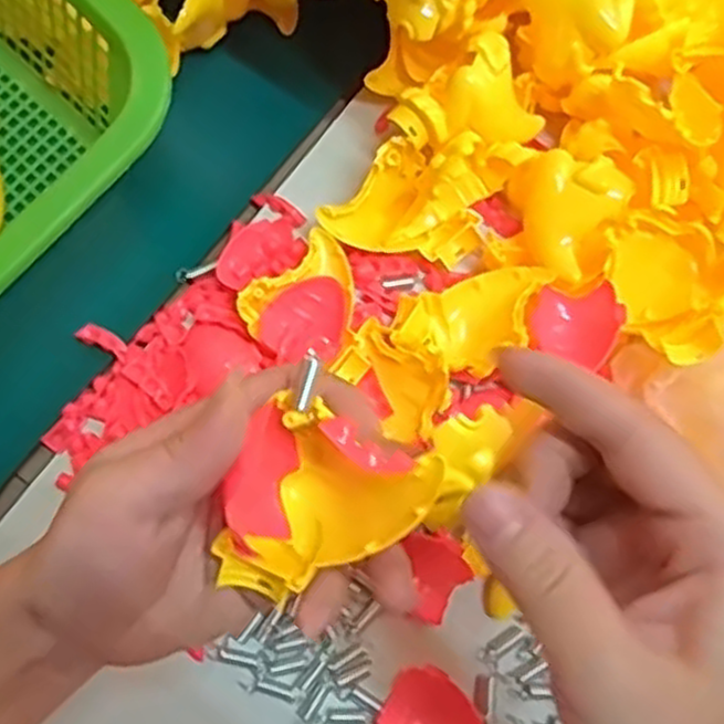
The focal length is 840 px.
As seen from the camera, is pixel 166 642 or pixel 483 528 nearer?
pixel 483 528

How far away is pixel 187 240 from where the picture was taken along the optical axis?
469 mm

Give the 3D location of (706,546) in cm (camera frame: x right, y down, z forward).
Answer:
(8.6, 4.6, 21.8)

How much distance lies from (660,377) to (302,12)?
0.869 feet

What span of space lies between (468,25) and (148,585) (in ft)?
0.954

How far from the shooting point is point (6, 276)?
1.067 ft

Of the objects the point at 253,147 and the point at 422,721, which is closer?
the point at 422,721

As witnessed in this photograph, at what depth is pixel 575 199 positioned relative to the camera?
0.396 meters

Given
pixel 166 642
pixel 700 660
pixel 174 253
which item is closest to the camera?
pixel 700 660

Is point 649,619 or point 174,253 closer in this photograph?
point 649,619

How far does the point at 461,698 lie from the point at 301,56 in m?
0.338

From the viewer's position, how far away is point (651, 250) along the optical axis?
397 mm

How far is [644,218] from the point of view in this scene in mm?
373

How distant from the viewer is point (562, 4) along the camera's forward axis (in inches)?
15.90

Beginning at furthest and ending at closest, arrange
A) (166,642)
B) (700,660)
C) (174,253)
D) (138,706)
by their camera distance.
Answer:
(174,253)
(138,706)
(166,642)
(700,660)

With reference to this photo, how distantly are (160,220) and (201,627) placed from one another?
25.4 cm

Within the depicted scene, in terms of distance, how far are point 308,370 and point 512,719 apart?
22.3 centimetres

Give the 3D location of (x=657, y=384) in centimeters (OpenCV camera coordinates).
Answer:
(12.5, 1.0, 37.0)

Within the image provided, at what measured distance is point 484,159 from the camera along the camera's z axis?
412 millimetres

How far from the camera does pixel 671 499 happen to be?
0.223 m

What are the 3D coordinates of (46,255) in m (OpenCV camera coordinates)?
(-0.163, -0.055, 0.422)

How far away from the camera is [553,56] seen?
0.408m

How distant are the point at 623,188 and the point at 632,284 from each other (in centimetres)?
4.4
